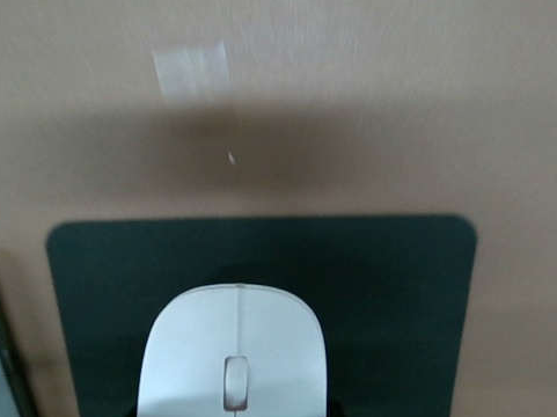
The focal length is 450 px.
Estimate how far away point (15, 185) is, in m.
0.164
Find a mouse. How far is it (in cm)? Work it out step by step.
Position in the image: (233, 389)
Opposite edges: (137, 404), (326, 406)
Size in pixels = √((326 - 137)² + (406 - 404)²) = 189 px
Real size ≈ 5.9 cm
Depth = focal length · real size / size in pixels = 450 · 5.9 / 189 = 14.0 cm
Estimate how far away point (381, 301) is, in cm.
17.9
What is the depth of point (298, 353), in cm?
14.4
